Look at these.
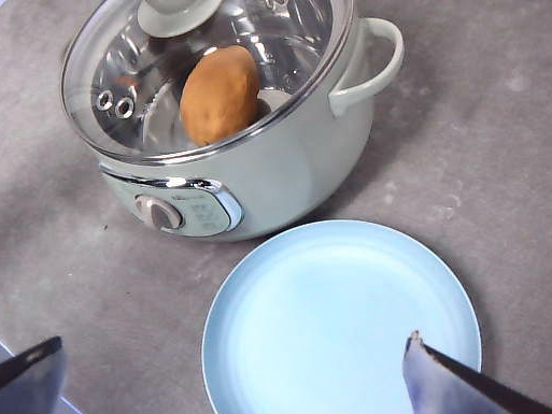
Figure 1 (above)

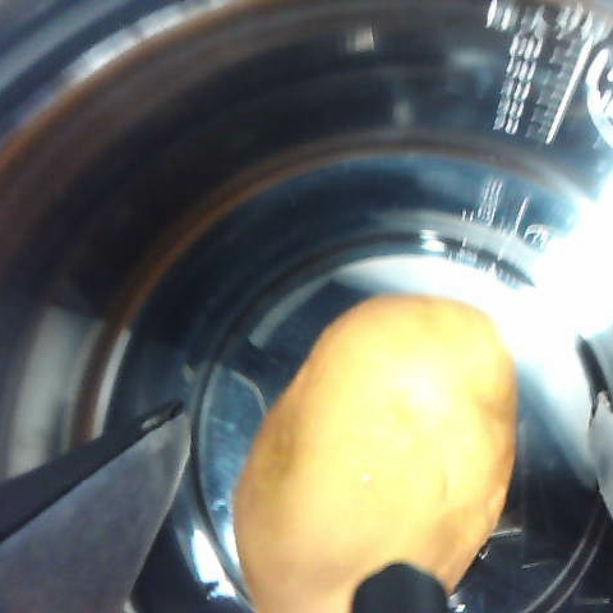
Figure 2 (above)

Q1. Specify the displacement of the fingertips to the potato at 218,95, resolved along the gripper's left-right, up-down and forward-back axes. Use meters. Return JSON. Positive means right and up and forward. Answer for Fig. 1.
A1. {"right_m": -0.014, "up_m": 0.052, "forward_m": 0.298}

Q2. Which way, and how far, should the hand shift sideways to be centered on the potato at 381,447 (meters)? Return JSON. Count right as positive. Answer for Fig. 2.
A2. {"right_m": -0.002}

